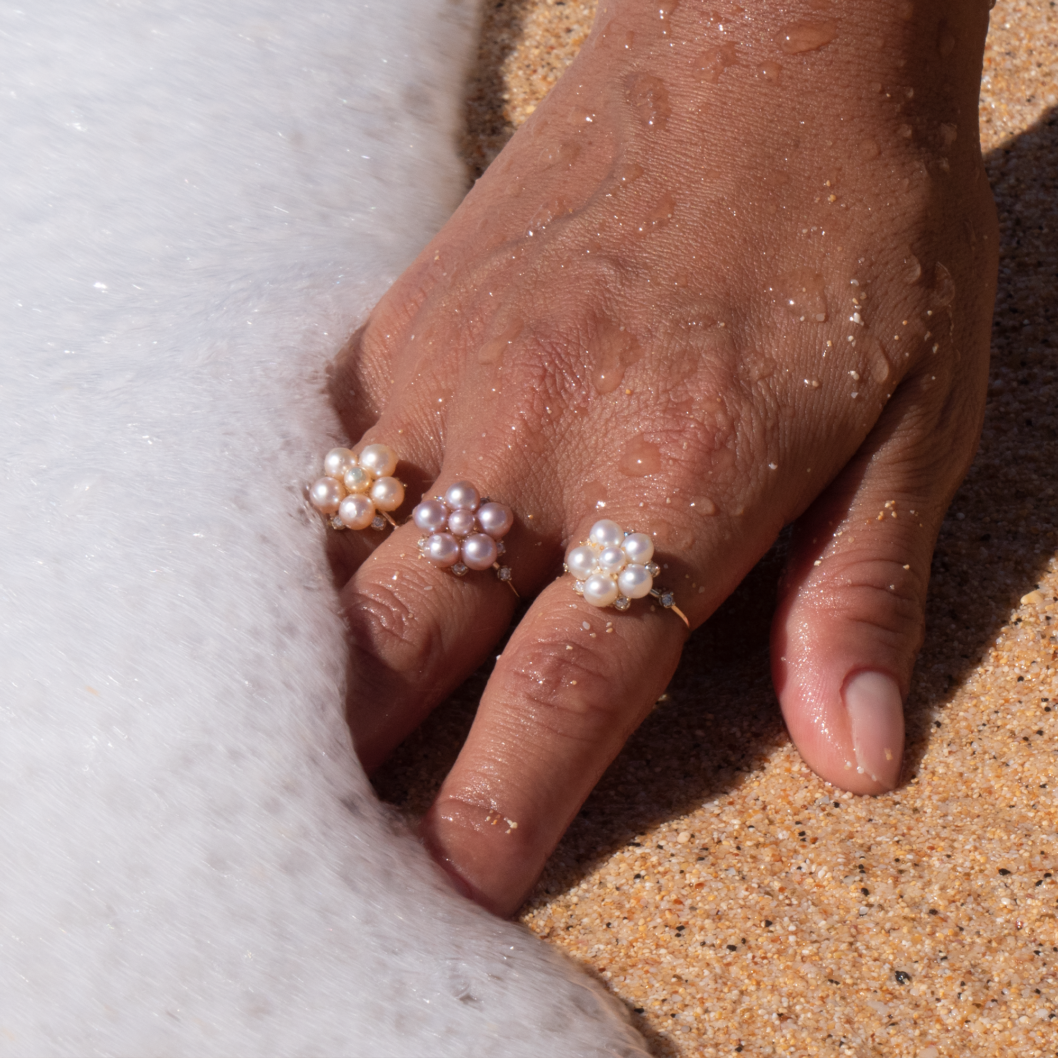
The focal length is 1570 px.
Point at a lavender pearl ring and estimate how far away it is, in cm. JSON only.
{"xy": [463, 531], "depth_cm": 19.7}
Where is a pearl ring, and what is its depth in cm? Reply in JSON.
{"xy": [617, 569], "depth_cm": 19.3}
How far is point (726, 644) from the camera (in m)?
0.22
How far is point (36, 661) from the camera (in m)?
0.19
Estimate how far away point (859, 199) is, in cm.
20.6
